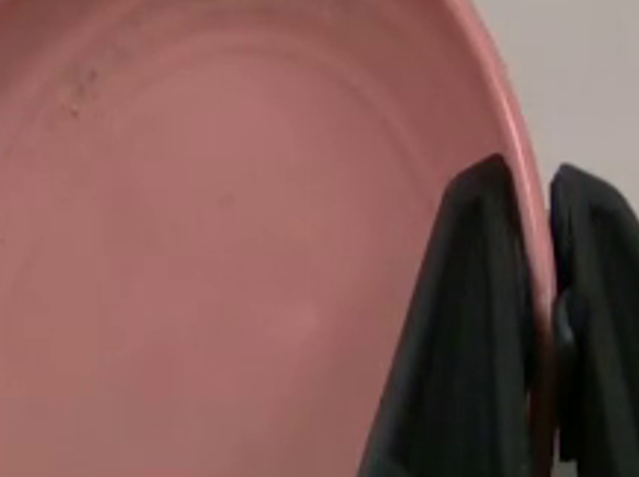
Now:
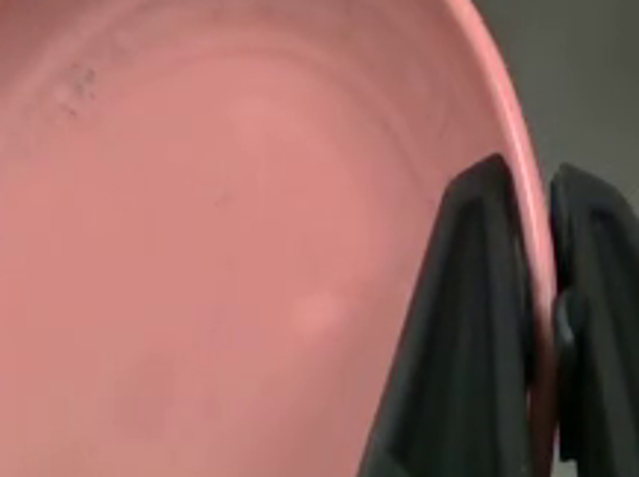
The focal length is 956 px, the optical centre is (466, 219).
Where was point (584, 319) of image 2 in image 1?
on the gripper
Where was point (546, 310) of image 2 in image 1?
on the gripper
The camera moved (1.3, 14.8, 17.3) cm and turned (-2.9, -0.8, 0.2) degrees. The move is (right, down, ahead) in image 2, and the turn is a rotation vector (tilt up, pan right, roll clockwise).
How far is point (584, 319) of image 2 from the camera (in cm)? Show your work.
Match in image 1: it moves with the camera, so can't triangulate
Estimated depth ≈ 9.1 cm
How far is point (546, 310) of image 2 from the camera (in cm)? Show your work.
Match in image 1: it moves with the camera, so can't triangulate
Estimated depth ≈ 9.8 cm
